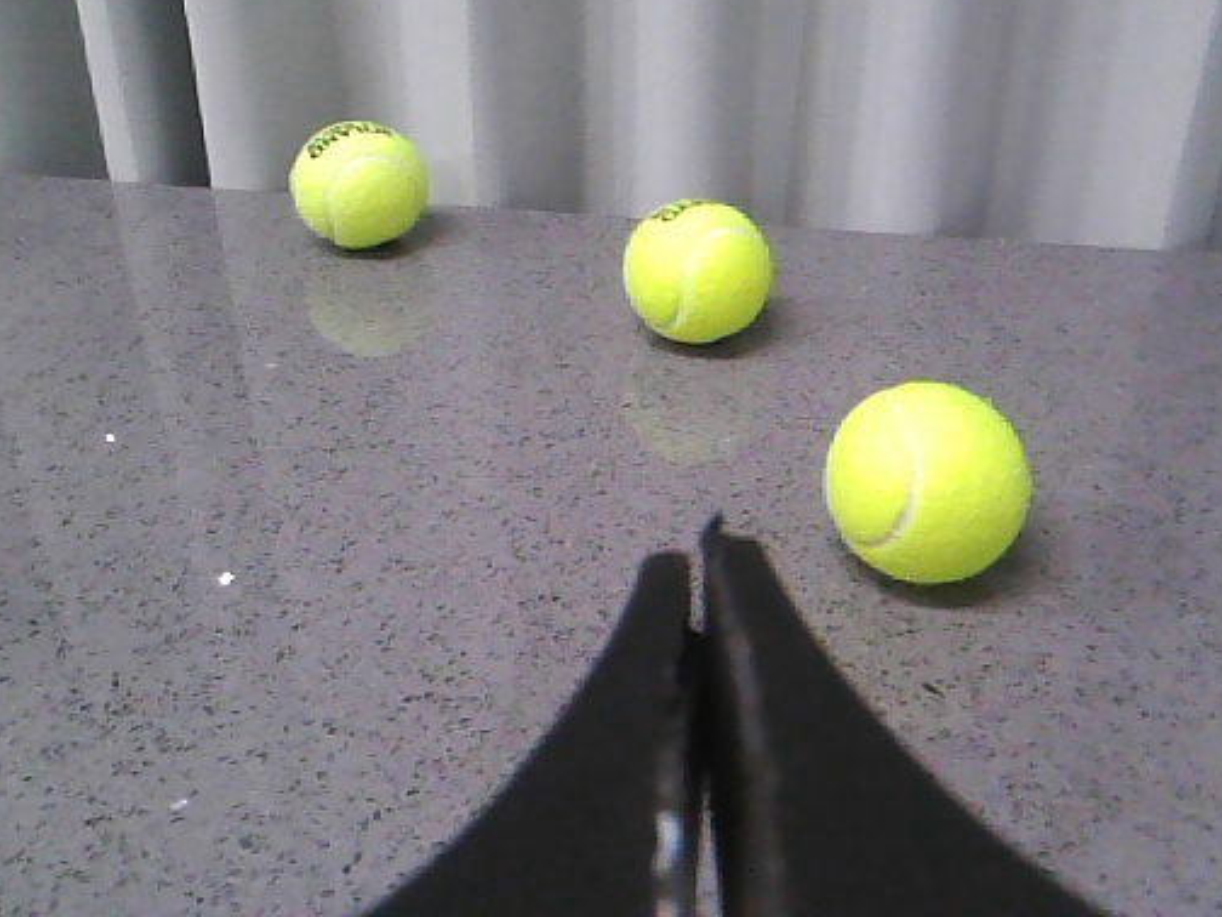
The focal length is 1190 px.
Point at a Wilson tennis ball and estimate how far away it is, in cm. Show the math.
Pixel: (360, 178)
Endpoints: (312, 138), (407, 232)
Apparent span = √((407 − 312)² + (232 − 138)²) = 134 px
Physical span ≈ 6.7 cm
Depth = focal length × physical span ÷ apparent span = 1190 × 6.7 ÷ 134 = 59.5 cm
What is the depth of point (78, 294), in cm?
58.7
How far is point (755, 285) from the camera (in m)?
0.539
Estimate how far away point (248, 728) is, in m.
0.338
